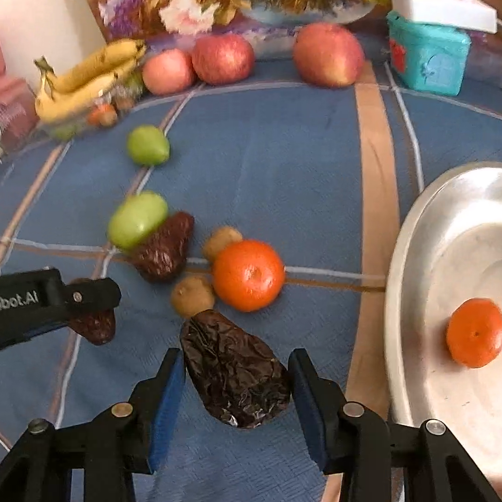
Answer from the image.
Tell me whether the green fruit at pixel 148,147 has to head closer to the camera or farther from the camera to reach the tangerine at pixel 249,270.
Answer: closer
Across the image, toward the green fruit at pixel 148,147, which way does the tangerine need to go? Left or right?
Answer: left
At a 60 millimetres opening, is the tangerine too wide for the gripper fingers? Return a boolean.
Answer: false
